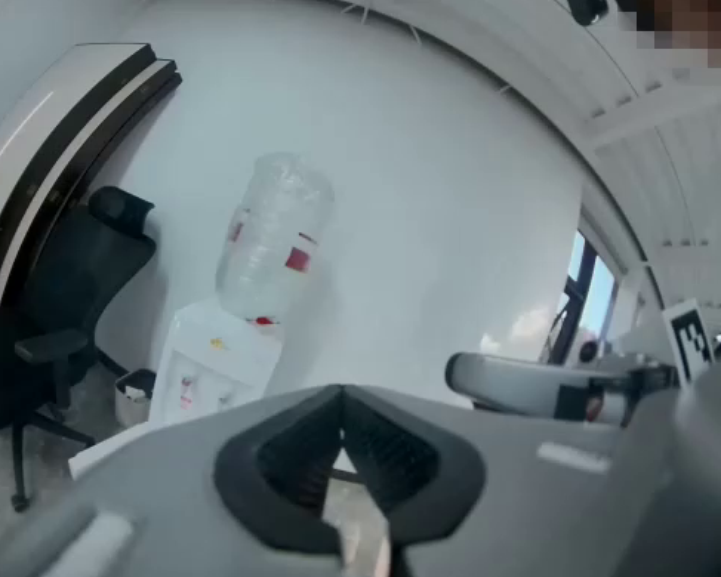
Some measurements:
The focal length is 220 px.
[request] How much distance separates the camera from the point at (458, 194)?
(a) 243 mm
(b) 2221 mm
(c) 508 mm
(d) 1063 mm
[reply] d
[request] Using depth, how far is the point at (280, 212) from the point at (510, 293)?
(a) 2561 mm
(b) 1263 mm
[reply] b
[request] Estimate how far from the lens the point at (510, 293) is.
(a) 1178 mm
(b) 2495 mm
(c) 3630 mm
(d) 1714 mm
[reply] a
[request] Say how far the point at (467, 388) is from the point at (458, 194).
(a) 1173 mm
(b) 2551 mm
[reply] a
